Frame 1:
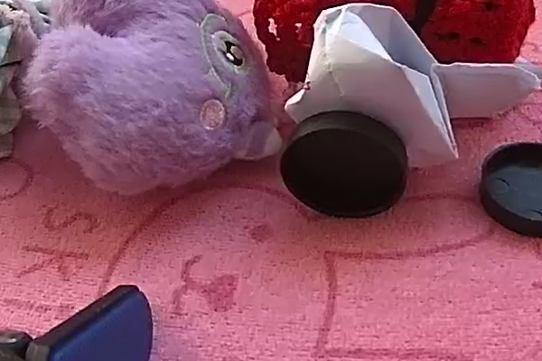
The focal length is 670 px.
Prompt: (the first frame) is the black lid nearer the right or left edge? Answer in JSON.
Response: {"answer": "right"}

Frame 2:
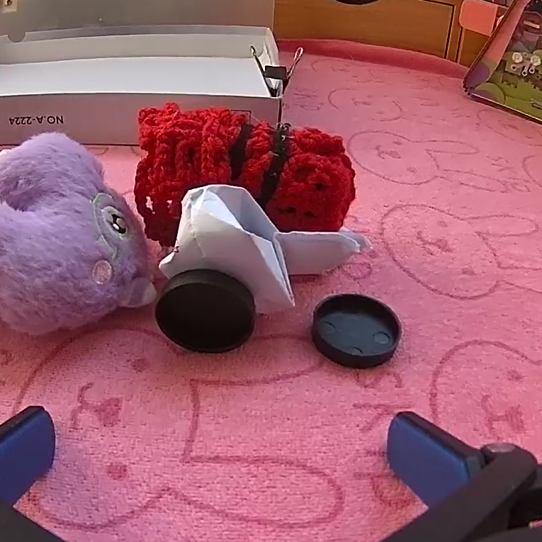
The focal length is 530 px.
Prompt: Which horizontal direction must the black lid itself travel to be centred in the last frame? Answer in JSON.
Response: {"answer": "left"}

